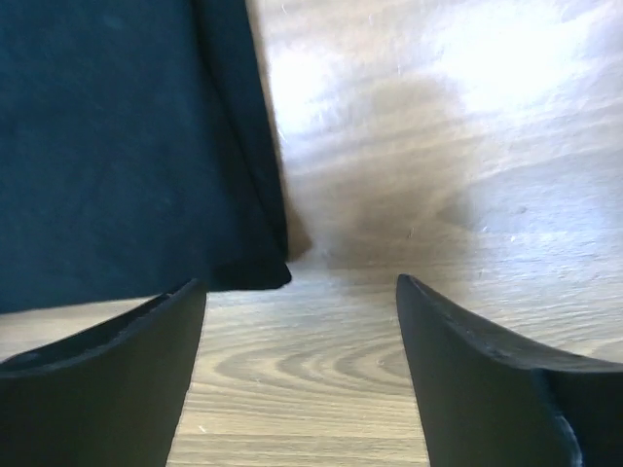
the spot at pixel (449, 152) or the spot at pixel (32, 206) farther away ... spot at pixel (32, 206)
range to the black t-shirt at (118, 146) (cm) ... 17.4
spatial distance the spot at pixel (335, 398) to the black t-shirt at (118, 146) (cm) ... 15.8
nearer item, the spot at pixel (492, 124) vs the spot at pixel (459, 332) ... spot at pixel (459, 332)
